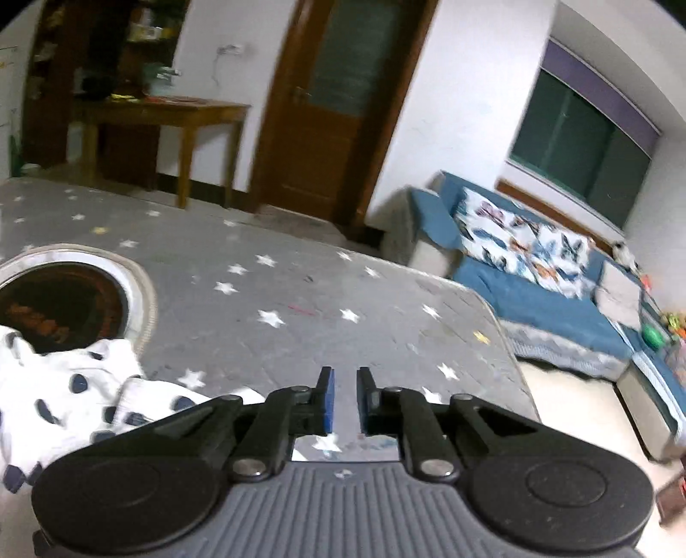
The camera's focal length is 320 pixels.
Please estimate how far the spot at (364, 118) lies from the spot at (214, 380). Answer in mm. 2139 mm.
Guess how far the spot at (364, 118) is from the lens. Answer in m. 1.934 m.
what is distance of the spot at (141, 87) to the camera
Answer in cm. 159.1 cm.
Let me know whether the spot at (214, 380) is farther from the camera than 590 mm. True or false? False.
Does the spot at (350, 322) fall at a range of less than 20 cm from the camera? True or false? False.
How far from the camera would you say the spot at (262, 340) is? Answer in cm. 30.9 cm.
